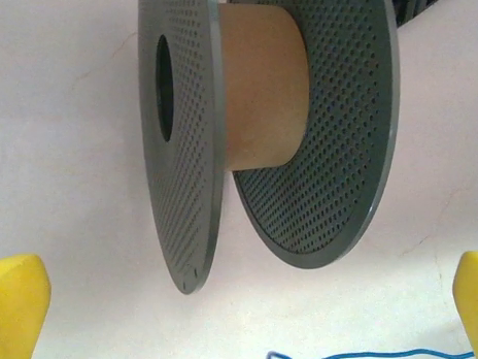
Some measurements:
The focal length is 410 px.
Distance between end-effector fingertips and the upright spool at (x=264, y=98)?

84 millimeters

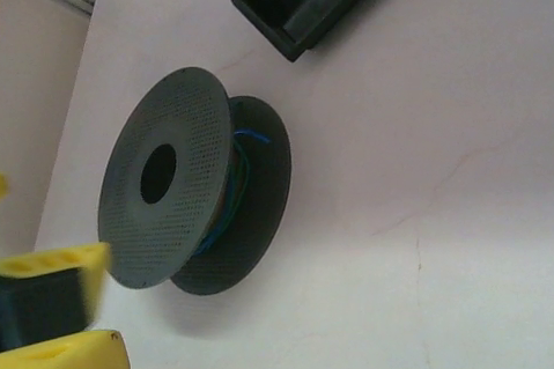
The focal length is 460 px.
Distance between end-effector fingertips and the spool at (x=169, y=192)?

316 millimeters

